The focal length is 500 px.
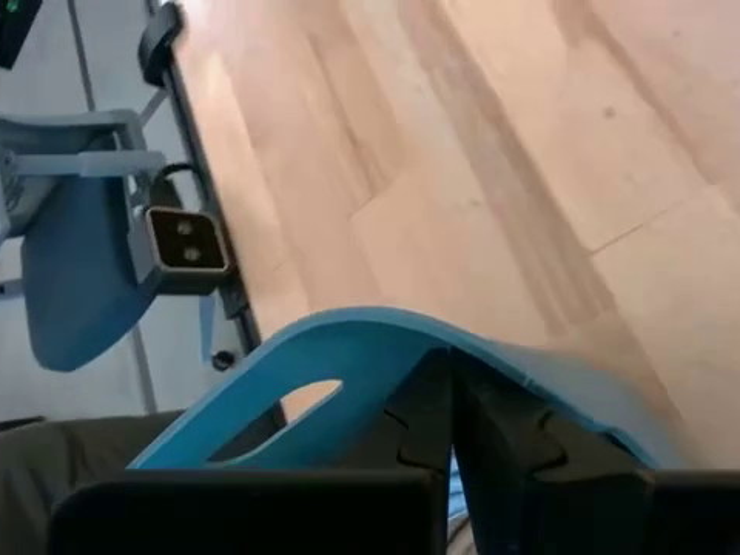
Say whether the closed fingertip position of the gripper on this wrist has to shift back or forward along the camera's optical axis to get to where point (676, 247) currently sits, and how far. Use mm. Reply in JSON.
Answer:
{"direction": "forward", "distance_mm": 58}

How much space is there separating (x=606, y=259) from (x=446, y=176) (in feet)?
0.265

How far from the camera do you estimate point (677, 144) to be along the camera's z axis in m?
0.168

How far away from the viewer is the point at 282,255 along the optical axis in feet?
0.968

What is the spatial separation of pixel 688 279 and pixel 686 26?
88 mm

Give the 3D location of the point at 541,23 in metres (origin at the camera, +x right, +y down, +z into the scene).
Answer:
(0.071, -0.104, 0.201)

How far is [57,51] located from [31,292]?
7.295ft

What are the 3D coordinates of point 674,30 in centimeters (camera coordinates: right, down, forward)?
(10.8, -8.8, 17.0)

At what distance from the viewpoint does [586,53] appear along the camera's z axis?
189mm

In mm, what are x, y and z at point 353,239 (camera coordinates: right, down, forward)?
(-8, -20, 261)

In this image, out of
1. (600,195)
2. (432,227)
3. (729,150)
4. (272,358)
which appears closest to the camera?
(272,358)

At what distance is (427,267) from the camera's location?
23.1cm

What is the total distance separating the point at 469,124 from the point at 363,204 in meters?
0.068

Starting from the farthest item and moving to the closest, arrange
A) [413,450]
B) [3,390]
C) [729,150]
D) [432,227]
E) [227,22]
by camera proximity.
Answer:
[3,390], [227,22], [432,227], [729,150], [413,450]

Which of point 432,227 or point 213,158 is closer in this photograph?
point 432,227

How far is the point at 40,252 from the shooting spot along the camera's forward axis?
1.318m

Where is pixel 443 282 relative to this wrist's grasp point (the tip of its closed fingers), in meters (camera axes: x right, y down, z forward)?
(0.017, -0.017, 0.117)

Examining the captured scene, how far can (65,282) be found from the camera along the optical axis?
1219mm

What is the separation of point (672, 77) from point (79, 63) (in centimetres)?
323.7

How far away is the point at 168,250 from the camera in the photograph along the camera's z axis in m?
0.290

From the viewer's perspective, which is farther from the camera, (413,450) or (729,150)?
(729,150)

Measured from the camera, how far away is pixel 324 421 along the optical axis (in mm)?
148

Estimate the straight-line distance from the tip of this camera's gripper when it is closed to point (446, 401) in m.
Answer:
0.032

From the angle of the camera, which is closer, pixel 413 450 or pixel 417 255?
pixel 413 450

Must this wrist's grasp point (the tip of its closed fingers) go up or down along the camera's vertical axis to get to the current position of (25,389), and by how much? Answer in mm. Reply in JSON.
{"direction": "down", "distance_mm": 578}

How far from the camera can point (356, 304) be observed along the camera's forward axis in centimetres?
25.8

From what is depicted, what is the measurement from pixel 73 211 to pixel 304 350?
1.280m
